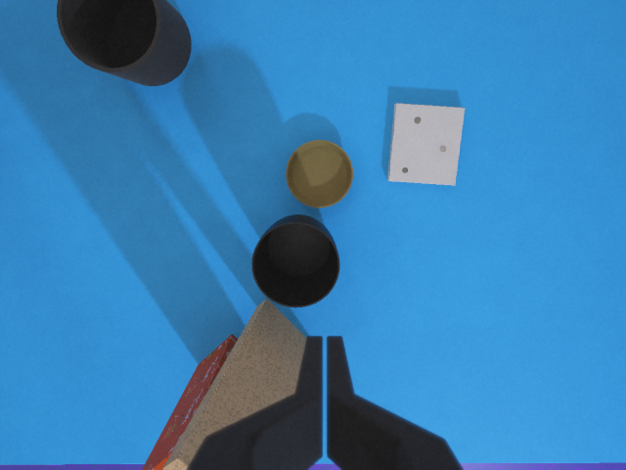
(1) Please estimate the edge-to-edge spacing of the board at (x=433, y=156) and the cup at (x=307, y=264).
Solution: roughly 7.3cm
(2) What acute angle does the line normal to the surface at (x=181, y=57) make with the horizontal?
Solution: roughly 0 degrees
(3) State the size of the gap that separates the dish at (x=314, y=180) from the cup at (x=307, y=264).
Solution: roughly 0.9cm
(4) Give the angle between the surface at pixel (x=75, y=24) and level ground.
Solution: roughly 90 degrees
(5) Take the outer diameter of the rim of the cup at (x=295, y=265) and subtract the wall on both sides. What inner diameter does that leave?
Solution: roughly 6.9cm
